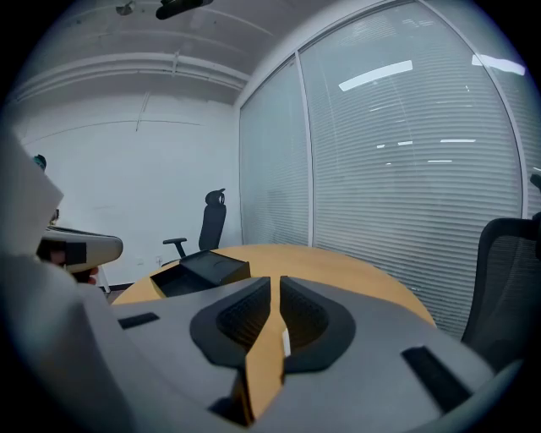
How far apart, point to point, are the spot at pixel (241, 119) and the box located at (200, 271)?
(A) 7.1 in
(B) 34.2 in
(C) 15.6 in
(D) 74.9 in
(D)
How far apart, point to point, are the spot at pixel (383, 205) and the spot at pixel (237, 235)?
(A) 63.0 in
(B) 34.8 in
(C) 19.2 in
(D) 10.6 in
(A)
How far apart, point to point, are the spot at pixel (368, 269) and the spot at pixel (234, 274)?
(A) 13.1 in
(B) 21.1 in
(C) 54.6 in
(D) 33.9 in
(B)
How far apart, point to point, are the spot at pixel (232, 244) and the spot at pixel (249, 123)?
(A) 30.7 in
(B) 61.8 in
(B)
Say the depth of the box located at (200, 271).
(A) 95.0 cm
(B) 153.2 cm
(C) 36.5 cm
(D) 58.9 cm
(C)
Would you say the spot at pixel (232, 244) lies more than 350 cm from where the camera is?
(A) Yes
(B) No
(B)
